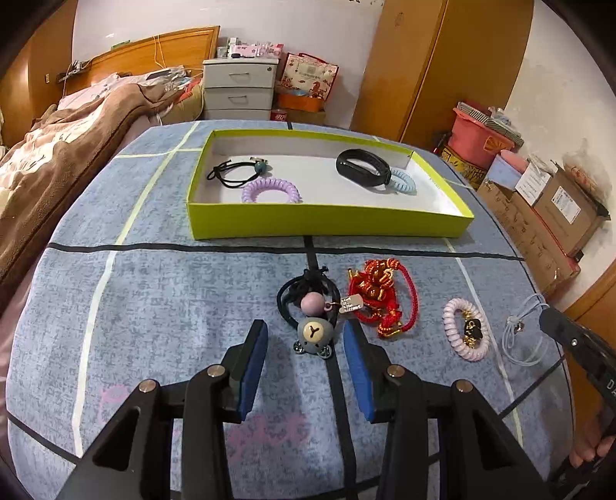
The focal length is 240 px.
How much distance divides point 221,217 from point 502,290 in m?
0.28

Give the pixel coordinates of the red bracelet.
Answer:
(381, 298)

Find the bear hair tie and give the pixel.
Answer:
(314,335)

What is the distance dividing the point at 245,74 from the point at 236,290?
1.27 metres

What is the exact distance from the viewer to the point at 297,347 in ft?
0.42

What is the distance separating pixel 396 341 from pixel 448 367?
1.87 inches

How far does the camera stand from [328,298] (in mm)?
150

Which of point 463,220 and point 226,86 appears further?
point 226,86

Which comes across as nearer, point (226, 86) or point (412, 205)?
point (412, 205)

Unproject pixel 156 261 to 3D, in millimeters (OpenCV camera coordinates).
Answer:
(-106, -3, 147)

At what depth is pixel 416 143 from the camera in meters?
0.95

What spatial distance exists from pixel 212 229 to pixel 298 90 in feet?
5.10

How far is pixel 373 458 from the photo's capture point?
0.09 m

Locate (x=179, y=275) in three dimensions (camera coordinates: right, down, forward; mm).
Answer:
(-84, 7, 144)

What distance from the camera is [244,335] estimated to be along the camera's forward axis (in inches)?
5.11

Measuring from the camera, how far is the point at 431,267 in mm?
192

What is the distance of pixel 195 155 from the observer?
0.25m

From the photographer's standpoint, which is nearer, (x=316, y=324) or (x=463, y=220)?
(x=316, y=324)

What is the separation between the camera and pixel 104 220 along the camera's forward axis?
0.525 feet
